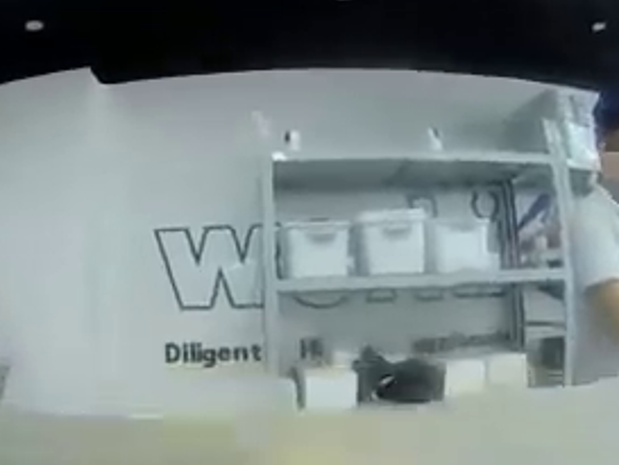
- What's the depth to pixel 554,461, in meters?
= 0.134
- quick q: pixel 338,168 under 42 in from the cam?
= nope
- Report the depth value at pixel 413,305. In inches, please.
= 103.3
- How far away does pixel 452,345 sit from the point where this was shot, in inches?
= 103.1
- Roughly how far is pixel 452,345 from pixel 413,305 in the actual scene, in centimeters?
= 33.7
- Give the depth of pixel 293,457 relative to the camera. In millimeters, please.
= 126
